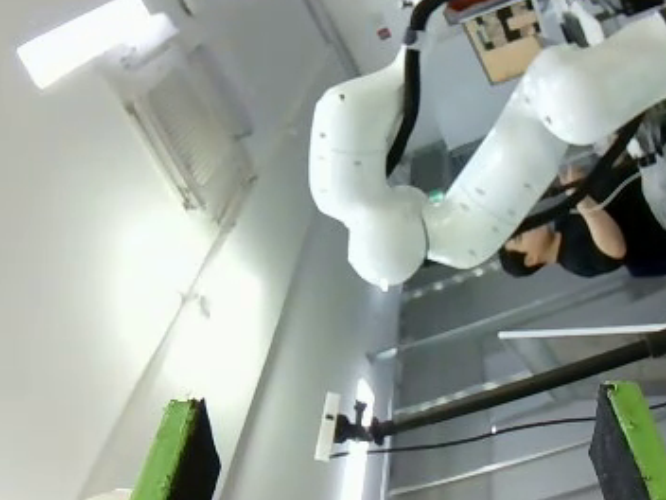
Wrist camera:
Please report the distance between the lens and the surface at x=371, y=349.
425.3 centimetres
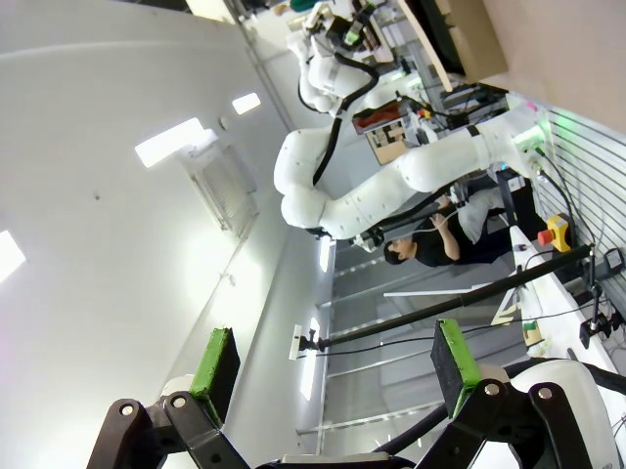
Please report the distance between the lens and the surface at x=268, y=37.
522.4 centimetres
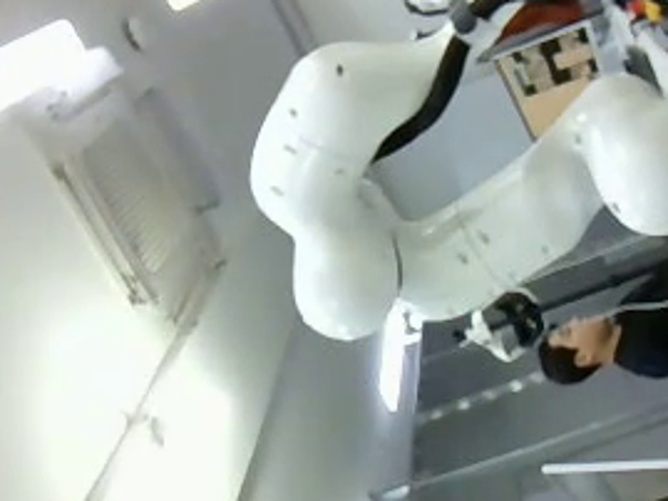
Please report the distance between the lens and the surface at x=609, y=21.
322.6 centimetres
